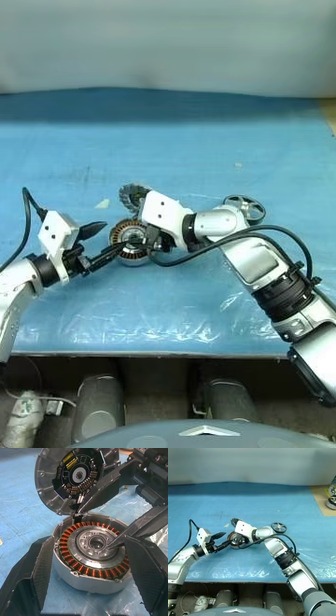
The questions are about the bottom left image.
**Question:** Given 0.2 meters, is the motor housing at (90, 553) nearer the camera than that? True or false?
**Answer:** true

**Question:** The motor housing at (90, 553) is how far from the spot at (3, 525)? Reply in plain English.
**Answer:** The real-world distance between the spot at (3, 525) and the motor housing at (90, 553) is approximately 0.134 meters.

**Question:** camera to the spot at (3, 525) distance pls
Reply in plain English.
**Answer:** The photo places the spot at (3, 525) at a depth of 0.186 meters.

**Question:** For the spot at (159, 453) and the spot at (58, 491), which is farther from the camera? Reply in plain English.
**Answer:** Checking the spot at (159, 453) against the spot at (58, 491), the farther from the camera turns out to be the spot at (58, 491).

**Question:** what is distance of the spot at (135, 534) to the camera
Reply in plain English.
**Answer:** The camera sees the spot at (135, 534) at a depth of 0.114 meters.

**Question:** What is the Euclidean distance between the spot at (112, 520) and the spot at (58, 491)? Reply in plain English.
**Answer:** Measured point to point, the spot at (112, 520) and the spot at (58, 491) are 0.072 meters apart.

**Question:** i need the depth for the spot at (102, 557)
Reply in plain English.
**Answer:** The distance between the lens and the spot at (102, 557) is 0.129 meters.

